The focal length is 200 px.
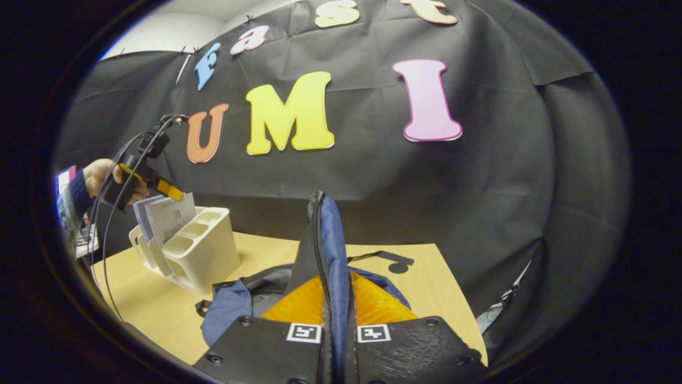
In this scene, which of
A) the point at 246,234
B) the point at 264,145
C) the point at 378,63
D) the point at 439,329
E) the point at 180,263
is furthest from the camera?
the point at 246,234

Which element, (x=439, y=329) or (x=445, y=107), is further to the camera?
(x=445, y=107)

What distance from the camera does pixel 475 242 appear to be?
520 mm

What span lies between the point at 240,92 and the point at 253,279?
78.1 cm

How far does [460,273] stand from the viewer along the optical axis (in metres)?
0.554

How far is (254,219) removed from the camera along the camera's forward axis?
71.8 centimetres

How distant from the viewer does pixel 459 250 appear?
0.548 m

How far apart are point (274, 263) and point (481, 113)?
795mm

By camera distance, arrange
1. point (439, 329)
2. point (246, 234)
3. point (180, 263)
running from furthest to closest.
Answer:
point (246, 234)
point (180, 263)
point (439, 329)

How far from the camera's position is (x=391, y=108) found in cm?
51.0

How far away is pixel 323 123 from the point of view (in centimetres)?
57.9

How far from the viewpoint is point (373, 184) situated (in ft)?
1.852

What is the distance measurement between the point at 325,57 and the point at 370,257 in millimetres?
775

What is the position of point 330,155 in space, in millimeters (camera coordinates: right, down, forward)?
(-31, -124, 587)

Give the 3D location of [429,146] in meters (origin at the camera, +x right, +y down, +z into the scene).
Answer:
(0.242, -0.143, 0.496)

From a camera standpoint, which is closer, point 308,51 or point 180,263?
point 180,263

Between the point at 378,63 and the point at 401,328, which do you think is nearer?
the point at 401,328

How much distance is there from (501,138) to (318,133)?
563mm

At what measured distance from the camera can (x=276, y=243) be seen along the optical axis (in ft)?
2.229

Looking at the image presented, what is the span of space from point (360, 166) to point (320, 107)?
24.9 cm

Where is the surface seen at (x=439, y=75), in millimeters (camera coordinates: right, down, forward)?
(285, -383, 430)

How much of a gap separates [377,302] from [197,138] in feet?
3.477

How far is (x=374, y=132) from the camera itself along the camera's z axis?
537 mm
